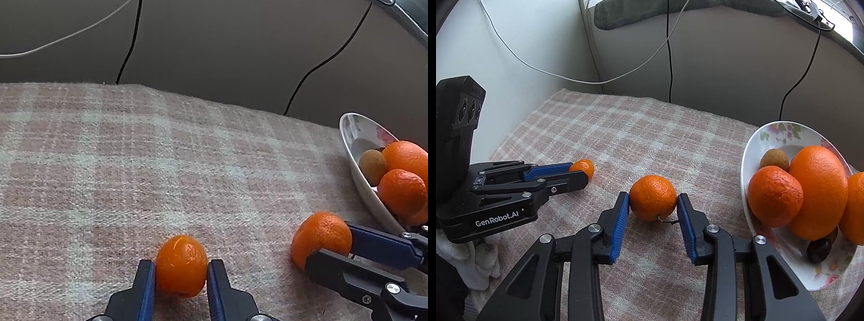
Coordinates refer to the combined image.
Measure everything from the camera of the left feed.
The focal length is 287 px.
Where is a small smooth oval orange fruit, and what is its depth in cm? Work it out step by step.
Pixel: (181, 266)
Endpoints: (181, 235), (181, 297)
Size in pixels = 297 − 235 = 62 px
Physical size ≈ 2.7 cm
Distance = focal length × physical size ÷ size in pixels = 287 × 2.7 ÷ 62 = 12.5 cm
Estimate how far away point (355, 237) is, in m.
0.149
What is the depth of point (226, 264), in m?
0.144
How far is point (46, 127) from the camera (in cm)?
16.5
